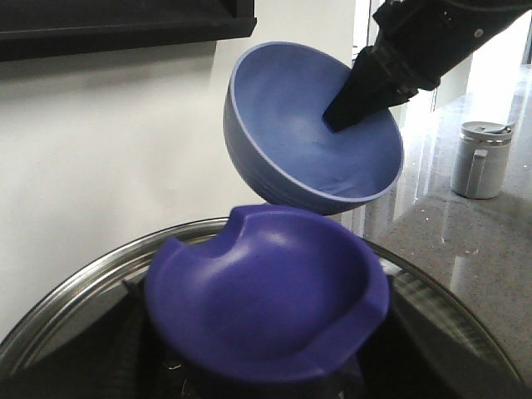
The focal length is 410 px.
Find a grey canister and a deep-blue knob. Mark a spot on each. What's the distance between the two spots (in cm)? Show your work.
Grey canister: at (482, 157), depth ≈ 70.5 cm
Deep-blue knob: at (266, 302), depth ≈ 8.9 cm
Gap across the image ≈ 37.5 cm
Depth gap = 70.5 − 8.9 = 61.6 cm
Total distance = √(gap across the image² + depth gap²) = √(37.5² + 61.6²) = 72.1 cm
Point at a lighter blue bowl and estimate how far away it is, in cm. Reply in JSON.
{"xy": [312, 124], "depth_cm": 35.3}
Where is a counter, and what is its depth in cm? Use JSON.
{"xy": [465, 249], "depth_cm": 61.0}
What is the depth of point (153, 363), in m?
0.084
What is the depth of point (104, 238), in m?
0.511
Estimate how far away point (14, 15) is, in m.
0.335
